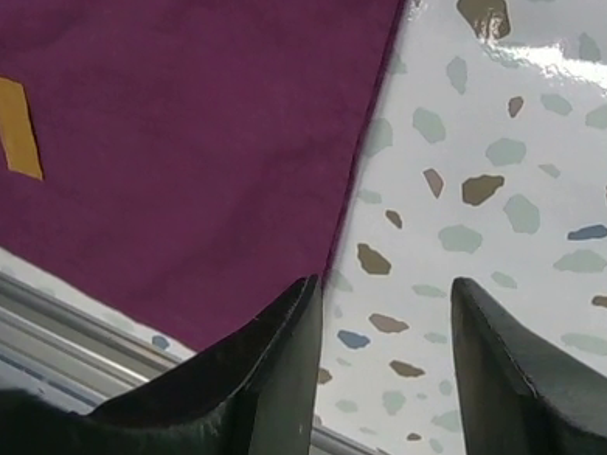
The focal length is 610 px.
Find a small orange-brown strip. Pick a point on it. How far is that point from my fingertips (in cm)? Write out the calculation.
Where the fingertips would meet: at (385, 291), depth ≈ 14.9 cm
Small orange-brown strip: at (8, 98), depth ≈ 31.7 cm
Forward = object depth - fingertip depth = 31.7 - 14.9 = 16.8 cm
Right of the fingertips ≈ -19.9 cm
Down from the fingertips ≈ -8.0 cm
Total distance = √(forward² + right² + down²) = √(16.8² + (-19.9)² + (-8.0)²) = 27.2 cm
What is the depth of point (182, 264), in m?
0.334
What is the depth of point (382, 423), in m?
0.353
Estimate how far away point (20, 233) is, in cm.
37.8
